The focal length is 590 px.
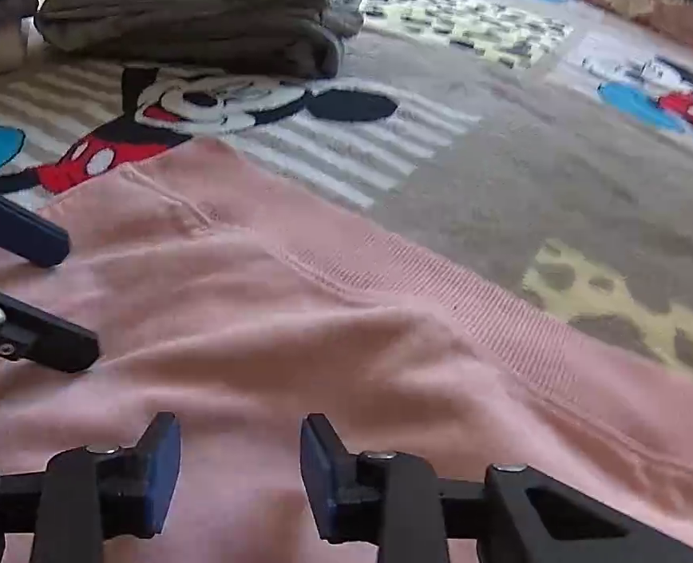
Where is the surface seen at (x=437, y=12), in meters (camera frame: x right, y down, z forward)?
(0.119, -0.318, 0.658)

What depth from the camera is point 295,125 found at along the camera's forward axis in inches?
13.43

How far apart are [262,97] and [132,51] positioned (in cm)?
13.4

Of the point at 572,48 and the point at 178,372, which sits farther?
the point at 572,48

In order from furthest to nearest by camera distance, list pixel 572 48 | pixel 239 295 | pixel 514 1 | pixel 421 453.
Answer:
pixel 514 1
pixel 572 48
pixel 239 295
pixel 421 453

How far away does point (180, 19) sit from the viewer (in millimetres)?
409

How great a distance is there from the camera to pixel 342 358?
186 millimetres

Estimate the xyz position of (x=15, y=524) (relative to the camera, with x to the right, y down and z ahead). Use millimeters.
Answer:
(-50, 39, 77)

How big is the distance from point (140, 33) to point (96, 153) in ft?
0.57

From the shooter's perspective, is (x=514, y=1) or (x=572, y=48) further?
(x=514, y=1)

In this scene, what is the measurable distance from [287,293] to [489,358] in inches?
2.97

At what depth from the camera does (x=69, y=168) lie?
28.4cm

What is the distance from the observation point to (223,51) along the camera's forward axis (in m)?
0.42

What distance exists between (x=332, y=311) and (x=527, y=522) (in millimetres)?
129

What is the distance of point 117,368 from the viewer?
0.18m

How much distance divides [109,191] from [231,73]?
204 mm

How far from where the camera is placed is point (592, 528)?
7.4 centimetres

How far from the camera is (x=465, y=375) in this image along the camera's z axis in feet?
0.60

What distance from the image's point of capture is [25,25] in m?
0.41

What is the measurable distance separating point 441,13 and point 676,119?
31.4cm

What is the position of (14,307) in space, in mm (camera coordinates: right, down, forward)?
(-93, 7, 150)

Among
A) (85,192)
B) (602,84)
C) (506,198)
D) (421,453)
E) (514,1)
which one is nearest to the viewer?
(421,453)
